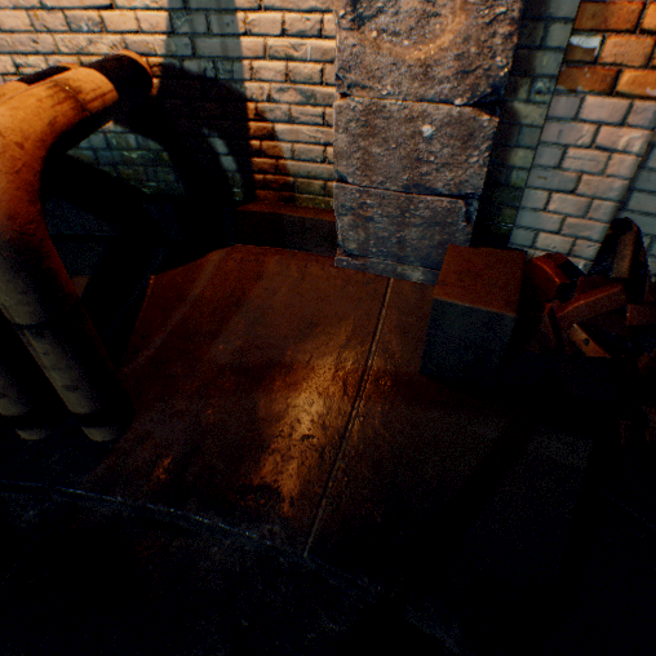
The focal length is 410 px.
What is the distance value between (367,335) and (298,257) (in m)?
0.61

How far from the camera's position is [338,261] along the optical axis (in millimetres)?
2219

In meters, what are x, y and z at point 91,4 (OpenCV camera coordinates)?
(-1.07, -1.47, 1.79)

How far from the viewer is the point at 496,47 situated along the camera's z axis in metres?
1.36

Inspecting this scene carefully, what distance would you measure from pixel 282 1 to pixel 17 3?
4.11 feet

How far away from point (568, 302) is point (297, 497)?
1.47 meters

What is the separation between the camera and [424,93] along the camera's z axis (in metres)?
1.53

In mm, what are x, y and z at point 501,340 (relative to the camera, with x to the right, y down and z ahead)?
(702, 45, 1657)

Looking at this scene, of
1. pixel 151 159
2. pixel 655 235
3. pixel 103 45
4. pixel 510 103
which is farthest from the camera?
pixel 151 159

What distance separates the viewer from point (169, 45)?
72.8 inches

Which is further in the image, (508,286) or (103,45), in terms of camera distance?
(103,45)

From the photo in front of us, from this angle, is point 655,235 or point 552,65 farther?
point 655,235

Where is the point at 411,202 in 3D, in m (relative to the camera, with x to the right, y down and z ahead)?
(0.39, -0.58, 1.85)

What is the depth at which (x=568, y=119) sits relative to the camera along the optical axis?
1.48 metres

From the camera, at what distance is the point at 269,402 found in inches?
78.1

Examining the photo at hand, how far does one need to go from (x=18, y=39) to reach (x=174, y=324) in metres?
1.56

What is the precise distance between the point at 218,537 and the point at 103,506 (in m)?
0.52

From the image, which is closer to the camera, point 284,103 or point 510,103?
point 510,103

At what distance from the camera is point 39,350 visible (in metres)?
1.50

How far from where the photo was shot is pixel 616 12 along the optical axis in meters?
1.24

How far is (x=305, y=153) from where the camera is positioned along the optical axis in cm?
206

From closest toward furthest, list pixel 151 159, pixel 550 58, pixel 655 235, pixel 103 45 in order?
pixel 550 58 → pixel 655 235 → pixel 103 45 → pixel 151 159

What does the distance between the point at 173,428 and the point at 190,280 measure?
83cm
